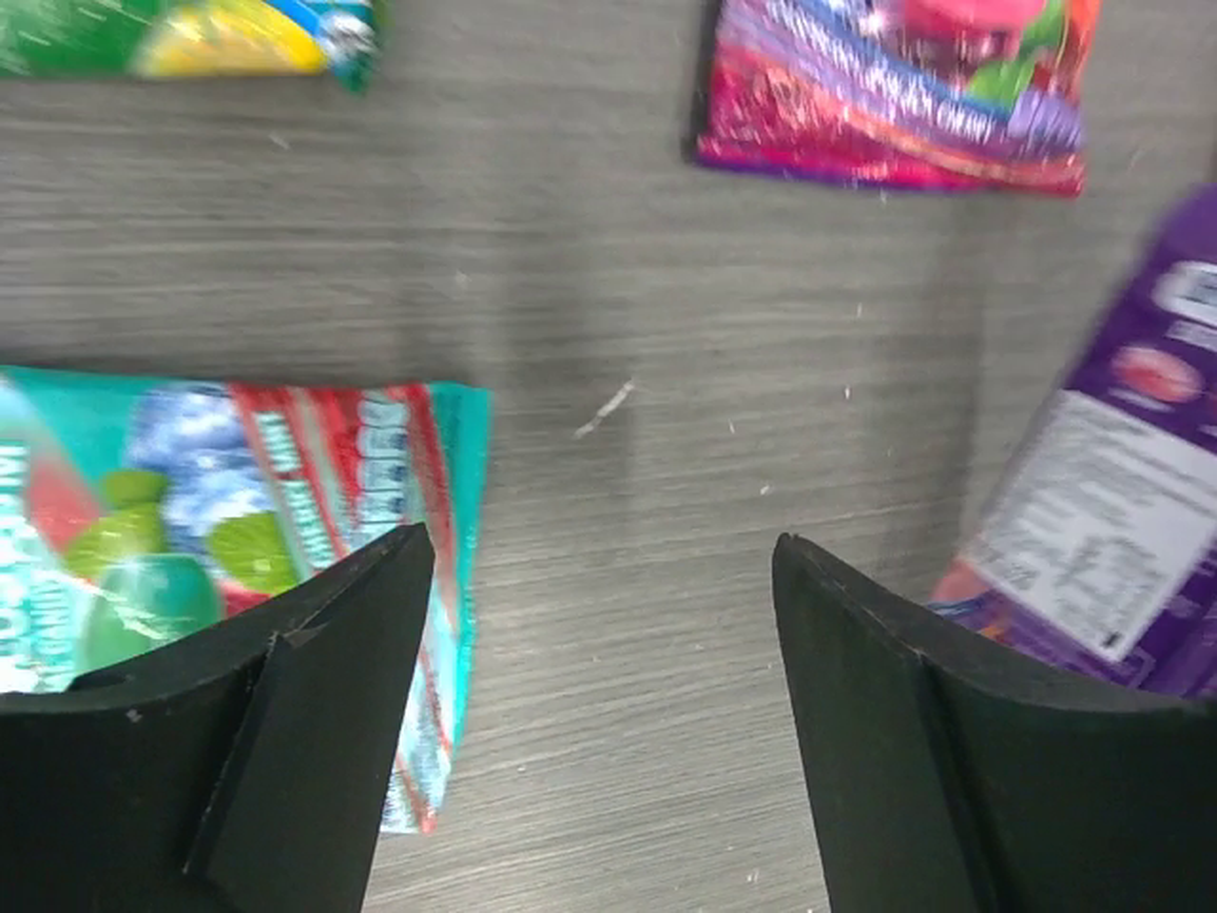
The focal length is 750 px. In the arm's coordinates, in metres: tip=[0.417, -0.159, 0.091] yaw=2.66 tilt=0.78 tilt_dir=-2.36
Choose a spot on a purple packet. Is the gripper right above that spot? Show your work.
Purple packet: pixel (1084, 569)
Where the gripper would land: (527, 479)
Offset right in the picture: about 0.147 m
Offset up in the picture: about -0.022 m
Picture right, in the arm's axes = (cos(yaw), sin(yaw)) = (cos(2.66), sin(2.66)) = (-0.886, 0.463)
Picture up, in the arm's axes = (-sin(yaw), cos(yaw)) = (-0.463, -0.886)
Move = offset right * picture right + offset up * picture up = 0.147 * (-0.886, 0.463) + (-0.022) * (-0.463, -0.886) = (-0.120, 0.088) m
Goal = tip + move = (0.417, -0.159) + (-0.120, 0.088) = (0.297, -0.071) m
Length of the move = sqrt((-0.120)^2 + 0.088^2) = 0.149 m
Lined up (within 0.02 m)? 0.149 >= 0.02, so no
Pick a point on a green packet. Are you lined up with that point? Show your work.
Green packet: pixel (149, 38)
Where the gripper would land: (527, 479)
Offset right in the picture: about -0.085 m
Offset up in the picture: about 0.102 m
Picture right, in the arm's axes = (cos(yaw), sin(yaw)) = (cos(2.66), sin(2.66)) = (-0.886, 0.463)
Picture up, in the arm's axes = (-sin(yaw), cos(yaw)) = (-0.463, -0.886)
Move = offset right * picture right + offset up * picture up = -0.085 * (-0.886, 0.463) + 0.102 * (-0.463, -0.886) = (0.028, -0.130) m
Goal = tip + move = (0.417, -0.159) + (0.028, -0.130) = (0.445, -0.289) m
Length of the move = sqrt(0.028^2 + (-0.130)^2) = 0.133 m
Lined up (within 0.02 m)? 0.133 >= 0.02, so no
